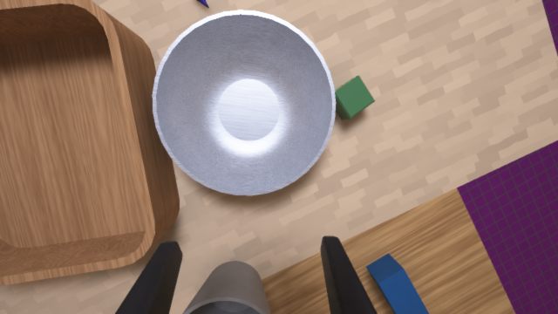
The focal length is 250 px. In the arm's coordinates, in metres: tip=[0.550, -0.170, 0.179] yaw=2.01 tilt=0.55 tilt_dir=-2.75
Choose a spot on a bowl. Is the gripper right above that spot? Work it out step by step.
Bowl: at (243, 103)
Where the gripper would land: (256, 191)
Offset right in the picture ≈ -0.011 m
Offset up in the picture ≈ 0.078 m
Picture right, in the arm's axes = (cos(yaw), sin(yaw)) = (cos(2.01), sin(2.01)) = (-0.425, 0.905)
Picture up, in the arm's axes = (-sin(yaw), cos(yaw)) = (-0.905, -0.425)
Move = offset right × picture right + offset up × picture up = -0.011 × (-0.425, 0.905) + 0.078 × (-0.905, -0.425) = (-0.066, -0.043) m
New position = tip + move = (0.550, -0.170) + (-0.066, -0.043) = (0.484, -0.213) m
Distance to move = √((-0.066)² + (-0.043)²) = 0.079 m
Lined up (within 0.02 m)? 0.079 ≥ 0.02, so no
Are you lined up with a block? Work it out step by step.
Block: at (352, 98)
Where the gripper would land: (256, 191)
Offset right in the picture ≈ 0.089 m
Offset up in the picture ≈ 0.080 m
Picture right, in the arm's axes = (cos(yaw), sin(yaw)) = (cos(2.01), sin(2.01)) = (-0.425, 0.905)
Picture up, in the arm's axes = (-sin(yaw), cos(yaw)) = (-0.905, -0.425)
Move = offset right × picture right + offset up × picture up = 0.089 × (-0.425, 0.905) + 0.080 × (-0.905, -0.425) = (-0.110, 0.047) m
New position = tip + move = (0.550, -0.170) + (-0.110, 0.047) = (0.440, -0.123) m
Distance to move = √((-0.110)² + 0.047²) = 0.120 m
Lined up (within 0.02 m)? 0.120 ≥ 0.02, so no
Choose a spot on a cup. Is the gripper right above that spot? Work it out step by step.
Cup: at (230, 288)
Where the gripper would land: (256, 191)
Offset right in the picture ≈ -0.022 m
Offset up in the picture ≈ -0.078 m
Picture right, in the arm's axes = (cos(yaw), sin(yaw)) = (cos(2.01), sin(2.01)) = (-0.425, 0.905)
Picture up, in the arm's axes = (-sin(yaw), cos(yaw)) = (-0.905, -0.425)
Move = offset right × picture right + offset up × picture up = -0.022 × (-0.425, 0.905) + (-0.078) × (-0.905, -0.425) = (0.080, 0.013) m
New position = tip + move = (0.550, -0.170) + (0.080, 0.013) = (0.630, -0.157) m
Distance to move = √(0.080² + 0.013²) = 0.081 m
Lined up (within 0.02 m)? 0.081 ≥ 0.02, so no
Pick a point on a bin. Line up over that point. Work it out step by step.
Bin: at (77, 143)
Where the gripper would land: (256, 191)
Offset right in the picture ≈ -0.171 m
Offset up in the picture ≈ 0.042 m
Picture right, in the arm's axes = (cos(yaw), sin(yaw)) = (cos(2.01), sin(2.01)) = (-0.425, 0.905)
Picture up, in the arm's axes = (-sin(yaw), cos(yaw)) = (-0.905, -0.425)
Move = offset right × picture right + offset up × picture up = -0.171 × (-0.425, 0.905) + 0.042 × (-0.905, -0.425) = (0.035, -0.173) m
New position = tip + move = (0.550, -0.170) + (0.035, -0.173) = (0.585, -0.343) m
Distance to move = √(0.035² + (-0.173)²) = 0.177 m
Lined up before the move (within 0.02 m)? 0.177 ≥ 0.02, so no
